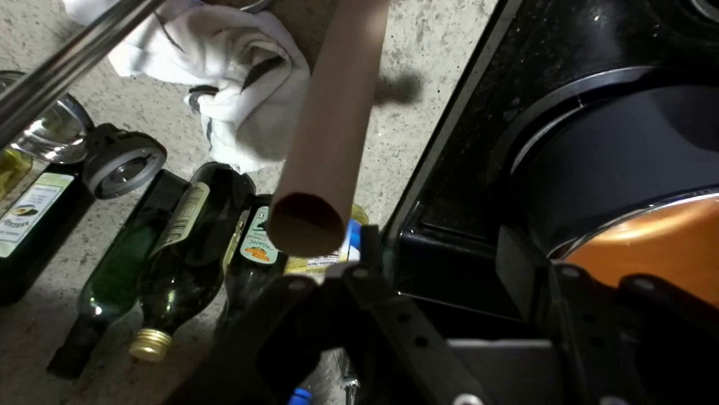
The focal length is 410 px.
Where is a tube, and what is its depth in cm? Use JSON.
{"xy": [337, 118], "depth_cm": 21.9}
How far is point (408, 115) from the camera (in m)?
0.47
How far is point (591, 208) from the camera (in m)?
0.32
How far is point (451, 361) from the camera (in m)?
0.08
